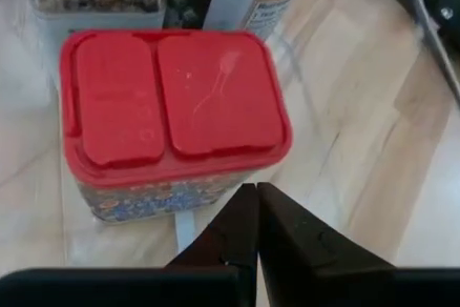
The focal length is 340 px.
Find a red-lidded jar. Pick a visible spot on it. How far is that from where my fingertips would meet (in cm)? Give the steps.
Where the fingertips would meet: at (260, 198), depth ≈ 11.0 cm
Red-lidded jar: at (176, 123), depth ≈ 9.1 cm
Forward = object depth − fingertip depth = 9.1 − 11.0 = -1.9 cm
Right of the fingertips ≈ -2.4 cm
Down from the fingertips ≈ -2.3 cm
Distance = √(forward² + right² + down²) = √((-1.9)² + (-2.4)² + (-2.3)²) = 3.8 cm
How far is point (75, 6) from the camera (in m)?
0.102
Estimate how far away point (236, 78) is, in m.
0.101
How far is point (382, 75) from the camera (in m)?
0.247
